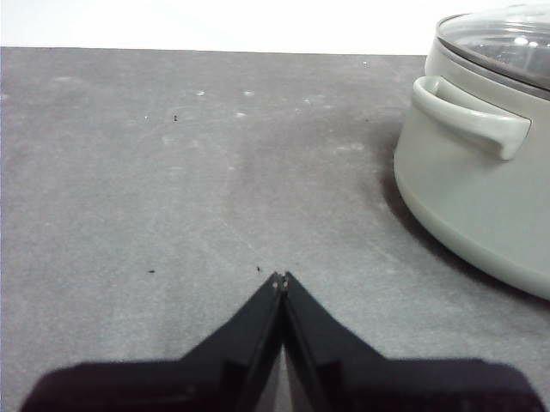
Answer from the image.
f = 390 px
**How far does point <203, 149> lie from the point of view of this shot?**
39.9 cm

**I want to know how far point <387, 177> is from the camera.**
38.2 cm

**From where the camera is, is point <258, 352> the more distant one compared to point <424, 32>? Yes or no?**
no

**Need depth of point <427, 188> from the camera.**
27.6 cm

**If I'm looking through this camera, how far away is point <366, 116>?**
49.8 cm

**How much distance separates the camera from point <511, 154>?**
21.5 cm

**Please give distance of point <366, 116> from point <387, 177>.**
14.6 cm

